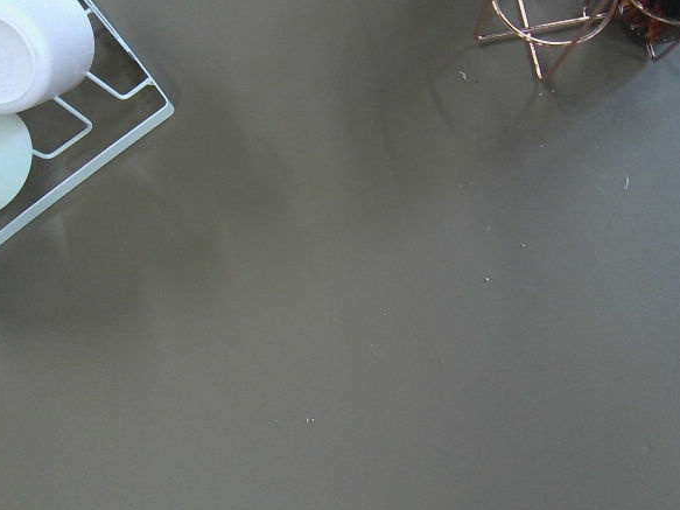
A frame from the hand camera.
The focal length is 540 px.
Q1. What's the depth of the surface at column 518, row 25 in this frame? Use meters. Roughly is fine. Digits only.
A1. 0.43

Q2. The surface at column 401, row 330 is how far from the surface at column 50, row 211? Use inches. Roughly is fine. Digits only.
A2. 11

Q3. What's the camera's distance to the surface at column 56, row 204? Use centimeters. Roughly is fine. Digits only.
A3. 42

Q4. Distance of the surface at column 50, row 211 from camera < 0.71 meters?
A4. yes

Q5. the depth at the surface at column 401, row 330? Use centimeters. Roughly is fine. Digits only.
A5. 40

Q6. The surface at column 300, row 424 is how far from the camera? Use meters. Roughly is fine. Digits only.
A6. 0.39

